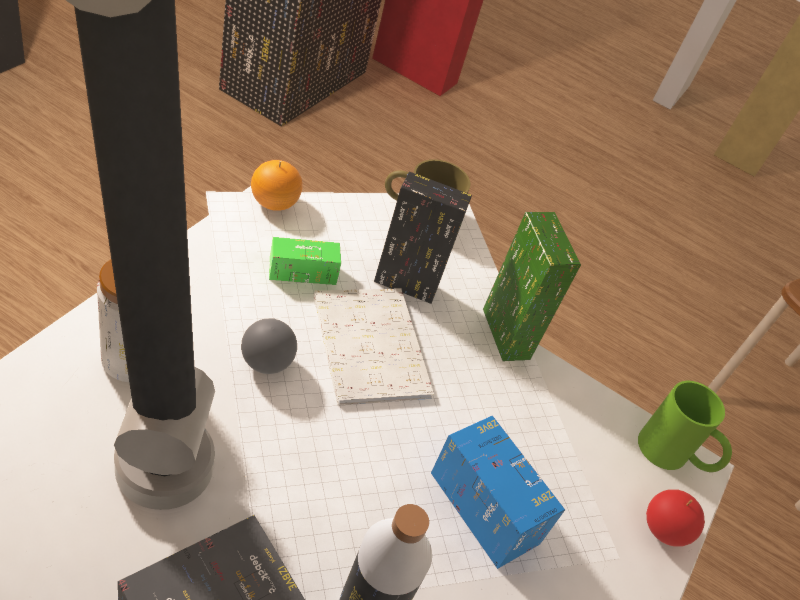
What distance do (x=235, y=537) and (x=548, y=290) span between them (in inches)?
18.25

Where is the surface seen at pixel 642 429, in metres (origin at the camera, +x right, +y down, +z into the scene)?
(0.310, 0.165, 1.075)

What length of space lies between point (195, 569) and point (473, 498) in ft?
0.98

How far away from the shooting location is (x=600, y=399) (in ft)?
3.64

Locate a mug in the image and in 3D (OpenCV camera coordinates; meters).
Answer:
[682,434], at (0.337, 0.160, 1.004)

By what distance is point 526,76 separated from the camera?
344.7 cm

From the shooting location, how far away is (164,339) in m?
0.71

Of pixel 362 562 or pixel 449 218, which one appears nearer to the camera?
pixel 362 562

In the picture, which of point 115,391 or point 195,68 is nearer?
point 115,391

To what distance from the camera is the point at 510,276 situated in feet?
3.56

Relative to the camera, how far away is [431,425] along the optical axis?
1.02m

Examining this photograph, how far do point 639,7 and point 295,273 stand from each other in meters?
3.58

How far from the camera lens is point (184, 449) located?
798 millimetres

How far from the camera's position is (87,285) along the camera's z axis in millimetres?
2220

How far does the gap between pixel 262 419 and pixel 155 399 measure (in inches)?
8.78

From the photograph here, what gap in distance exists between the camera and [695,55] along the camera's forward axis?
3.34 m

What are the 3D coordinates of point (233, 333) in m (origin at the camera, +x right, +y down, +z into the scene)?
(-0.207, 0.042, 1.048)

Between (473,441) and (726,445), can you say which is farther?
(726,445)
